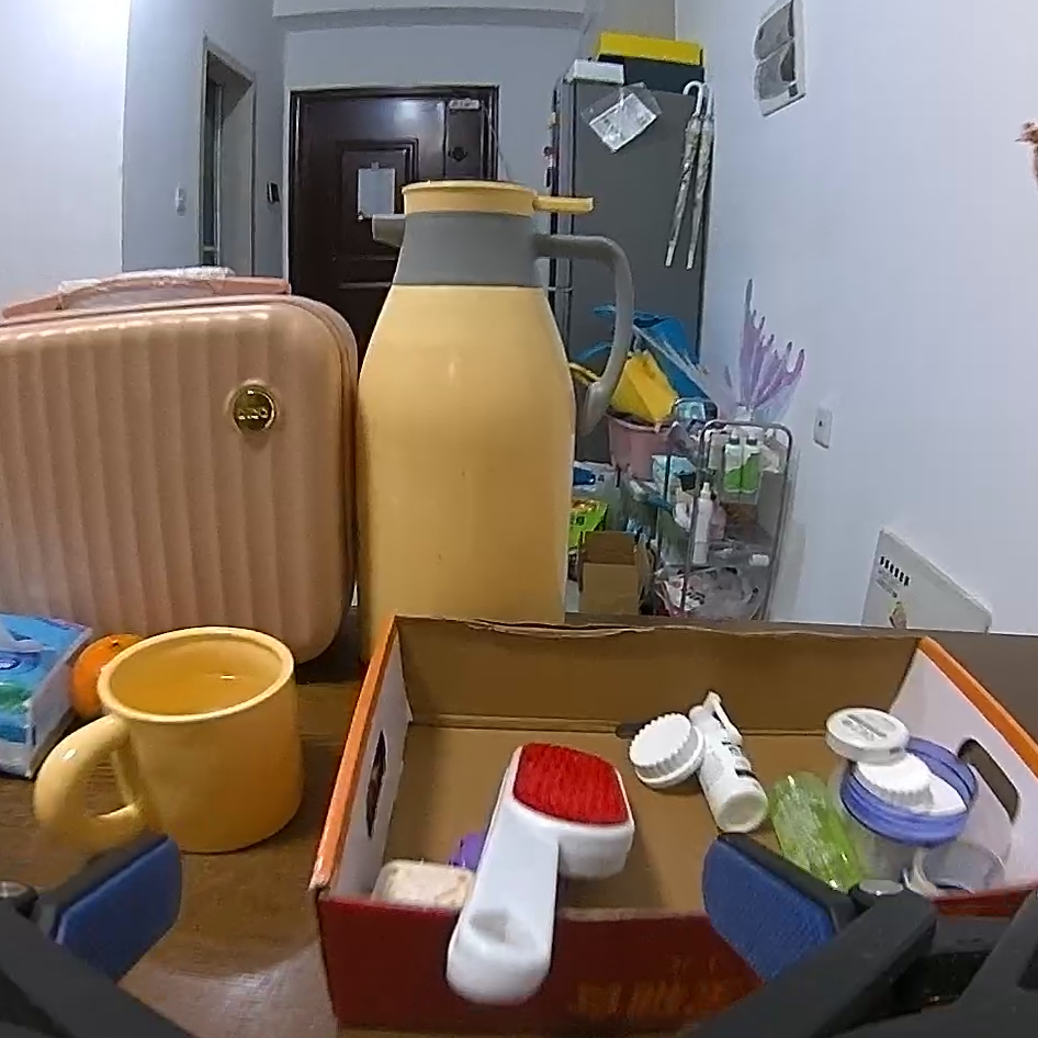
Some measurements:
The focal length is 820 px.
<question>To shift the view from the yellow jug toward the yellow mug, should the camera pan right or left?</question>
<answer>left</answer>
<question>Exchanging the yellow jug with the white cap at (668, 749), does the yellow jug travel toward the image's right or left side?</question>
<answer>right</answer>
<question>If the hand sits mid-frame, which side of it, left or right, has more room to spare because of the yellow mug?</question>
<answer>right</answer>
<question>Suppose a toy car drives from the pink case at (131, 467) straight to the photo's right side. Does it have to cross the middle of the photo?</question>
<answer>yes</answer>
